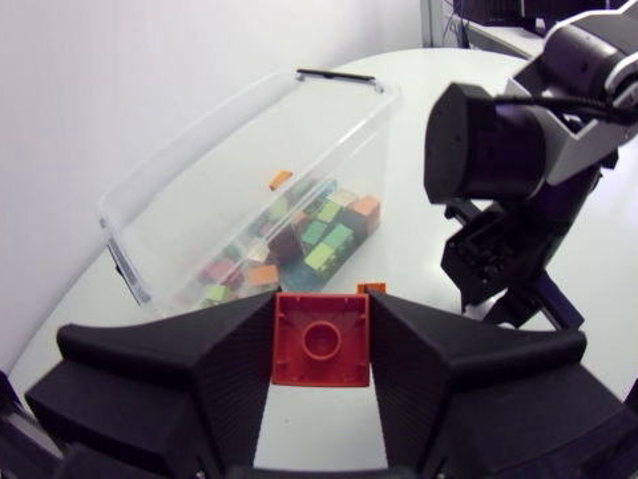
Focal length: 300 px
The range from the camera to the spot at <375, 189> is 321 mm.
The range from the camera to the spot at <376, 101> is 281 mm.
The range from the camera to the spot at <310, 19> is 652 mm.
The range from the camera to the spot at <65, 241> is 409 mm.
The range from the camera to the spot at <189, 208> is 323 mm.
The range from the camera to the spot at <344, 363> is 98 mm.
